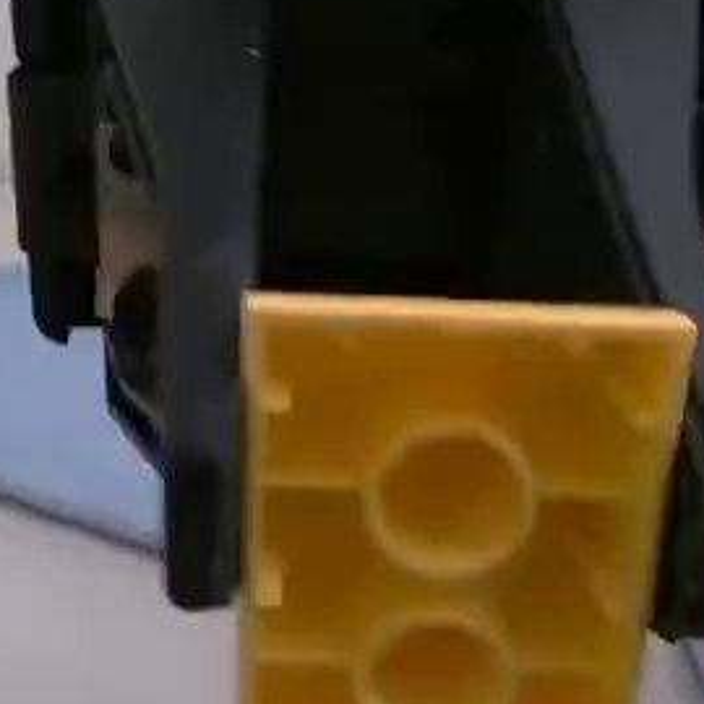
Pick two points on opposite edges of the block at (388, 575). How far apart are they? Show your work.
Actual size ≈ 2.8 cm
Edges: (246, 571), (650, 583)
Size in the image = √((650 - 246)² + (583 - 571)²) = 404 px
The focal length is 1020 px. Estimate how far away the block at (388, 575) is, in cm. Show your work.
Depth = focal length · actual size / size in the image = 1020 · 2.8 / 404 = 7.1 cm
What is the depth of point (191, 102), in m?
0.097
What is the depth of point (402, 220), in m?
0.148
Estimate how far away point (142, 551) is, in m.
0.543
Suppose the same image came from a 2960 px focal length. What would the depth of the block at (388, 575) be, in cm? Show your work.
Depth = focal length · actual size / size in the image = 2960 · 2.8 / 404 = 20.5 cm
